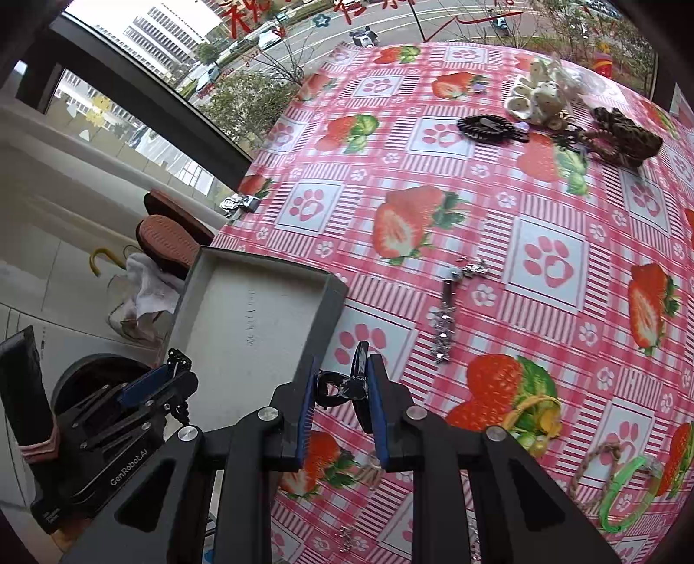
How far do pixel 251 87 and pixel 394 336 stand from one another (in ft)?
16.398

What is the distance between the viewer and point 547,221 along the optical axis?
6.93 inches

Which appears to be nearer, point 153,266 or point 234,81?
point 153,266

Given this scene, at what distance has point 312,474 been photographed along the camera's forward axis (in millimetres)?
206

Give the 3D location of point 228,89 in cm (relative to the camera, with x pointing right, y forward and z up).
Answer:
(-190.1, 324.7, 354.7)

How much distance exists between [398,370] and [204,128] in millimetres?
771

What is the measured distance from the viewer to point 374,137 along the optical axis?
28.7cm

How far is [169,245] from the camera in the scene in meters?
0.502

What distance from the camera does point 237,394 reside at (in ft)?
0.850

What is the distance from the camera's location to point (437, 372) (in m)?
0.189

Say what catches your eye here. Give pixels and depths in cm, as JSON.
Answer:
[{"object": "small black clip", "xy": [342, 385], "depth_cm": 11.0}]

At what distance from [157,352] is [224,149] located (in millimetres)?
654

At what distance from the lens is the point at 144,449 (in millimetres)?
100

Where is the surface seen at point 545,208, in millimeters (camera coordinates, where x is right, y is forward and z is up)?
(186, 179, 80)

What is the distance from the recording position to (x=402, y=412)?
7.4 cm

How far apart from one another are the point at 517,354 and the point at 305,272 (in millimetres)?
193

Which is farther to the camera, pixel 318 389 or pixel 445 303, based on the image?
pixel 445 303
